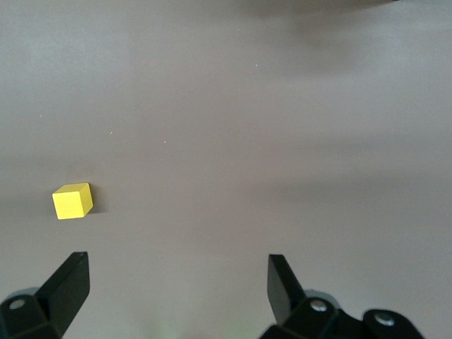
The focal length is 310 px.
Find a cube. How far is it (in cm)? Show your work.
Location: (73, 200)
Edge pixels: (54, 204), (92, 198)
Span in the image = sqrt((92 - 54)^2 + (204 - 198)^2) = 38 px
True span ≈ 6.6 cm
Depth = focal length * true span / span in the image = 310 * 6.6 / 38 = 53.8 cm
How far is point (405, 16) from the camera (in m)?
0.501
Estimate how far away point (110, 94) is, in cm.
53.9
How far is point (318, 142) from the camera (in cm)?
55.2
